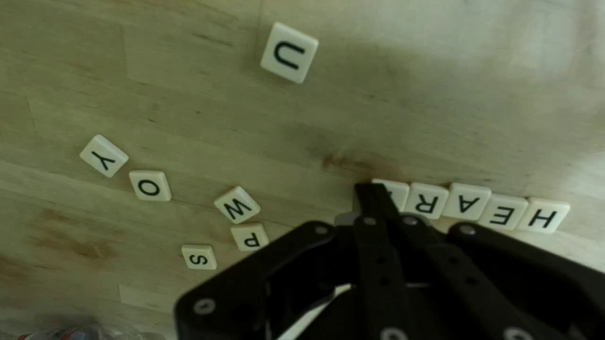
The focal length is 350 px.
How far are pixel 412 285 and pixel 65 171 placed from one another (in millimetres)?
192

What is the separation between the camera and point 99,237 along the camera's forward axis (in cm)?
22.4

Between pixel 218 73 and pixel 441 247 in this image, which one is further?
pixel 218 73

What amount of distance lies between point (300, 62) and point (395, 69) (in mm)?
38

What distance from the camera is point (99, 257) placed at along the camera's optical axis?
0.773 feet

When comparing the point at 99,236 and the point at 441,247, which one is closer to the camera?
the point at 441,247

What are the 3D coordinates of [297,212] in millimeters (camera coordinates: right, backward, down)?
(-4, -190, 22)

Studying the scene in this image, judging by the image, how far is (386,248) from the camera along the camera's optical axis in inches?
4.05

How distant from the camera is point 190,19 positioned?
0.138m

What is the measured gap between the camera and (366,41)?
0.135m

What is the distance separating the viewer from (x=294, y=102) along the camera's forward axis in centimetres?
15.3

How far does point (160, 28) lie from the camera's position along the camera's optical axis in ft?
0.464

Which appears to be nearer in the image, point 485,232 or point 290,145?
point 485,232

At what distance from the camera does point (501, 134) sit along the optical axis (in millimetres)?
151

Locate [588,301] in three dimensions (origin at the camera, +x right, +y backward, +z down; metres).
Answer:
(0.073, -0.089, 0.034)

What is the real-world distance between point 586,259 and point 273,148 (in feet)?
0.579

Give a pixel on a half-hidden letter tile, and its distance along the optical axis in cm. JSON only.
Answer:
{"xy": [399, 193], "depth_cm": 17.0}

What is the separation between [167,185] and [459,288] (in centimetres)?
15.4
